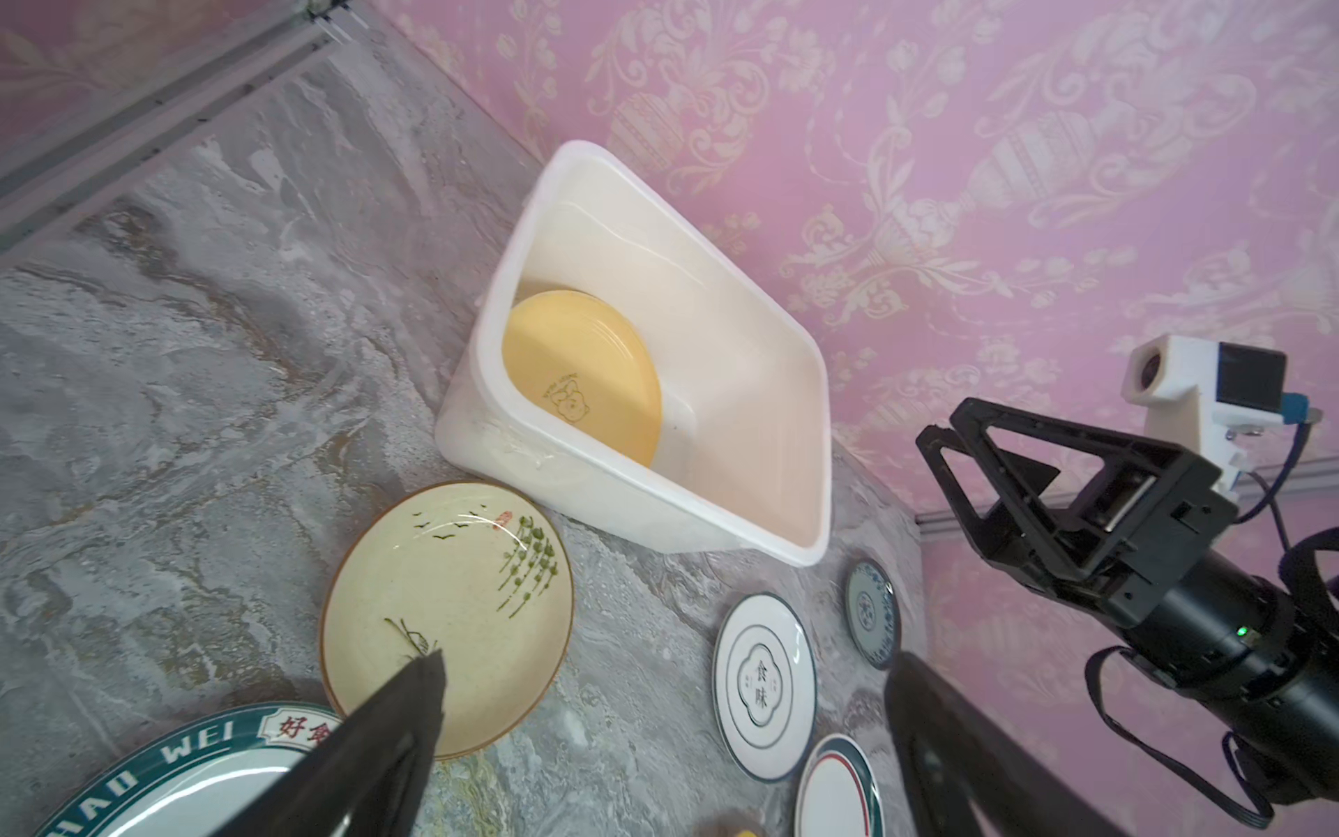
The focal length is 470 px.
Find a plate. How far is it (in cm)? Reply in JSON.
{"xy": [453, 577], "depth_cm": 37.2}
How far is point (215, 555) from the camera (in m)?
0.29
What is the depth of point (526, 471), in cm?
36.4
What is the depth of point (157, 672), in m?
0.27
